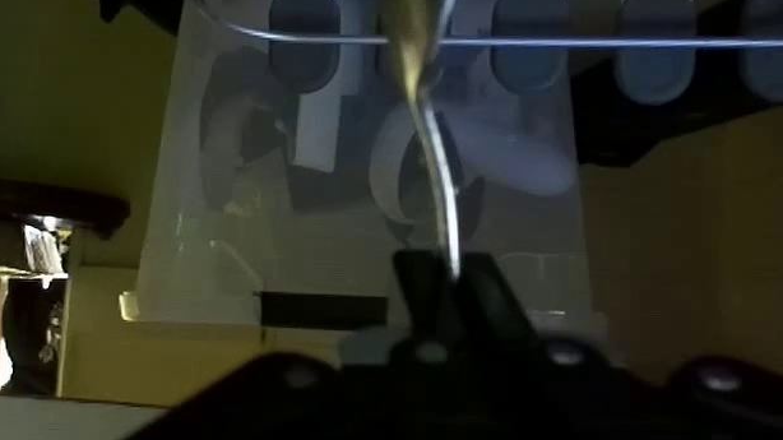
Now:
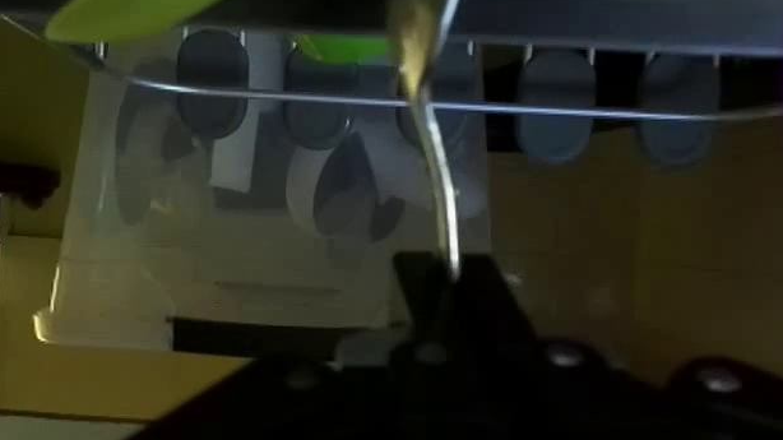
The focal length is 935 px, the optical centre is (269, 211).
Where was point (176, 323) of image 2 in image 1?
[264, 297]
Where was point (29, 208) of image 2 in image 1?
[101, 239]
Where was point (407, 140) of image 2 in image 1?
[493, 121]
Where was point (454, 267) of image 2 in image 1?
on the gripper
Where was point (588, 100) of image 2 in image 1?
[689, 35]
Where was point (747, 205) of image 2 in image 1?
out of view
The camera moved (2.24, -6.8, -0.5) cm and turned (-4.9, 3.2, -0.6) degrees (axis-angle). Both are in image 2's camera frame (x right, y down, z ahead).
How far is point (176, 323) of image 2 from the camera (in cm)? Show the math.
In image 1: (264, 297)
Lens distortion: small
Without the rotation = (264, 297) rotated by (4.9, -3.2, 0.6) degrees = (211, 217)
Parallax in y = 217 - 323 = -106 px
Pixels from centre = 217 - 211 = 6 px
Depth = (focal length * move down - pixels from centre * move ahead) / parallax = (935 * (-6.8) - 6 * (-0.5)) / (-106) = (-6358 - (-3)) / (-106) = -6355 / (-106) = 60.0 cm
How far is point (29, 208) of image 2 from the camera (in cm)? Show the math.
In image 1: (101, 239)
Lens distortion: small
Without the rotation = (101, 239) rotated by (4.9, -3.2, 0.6) degrees = (46, 157)
Parallax in y = 157 - 208 = -51 px
Pixels from centre = 157 - 211 = -54 px
Depth = (focal length * move down - pixels from centre * move ahead) / parallax = (935 * (-6.8) - (-54) * (-0.5)) / (-51) = (-6358 - 27) / (-51) = -6385 / (-51) = 125.2 cm
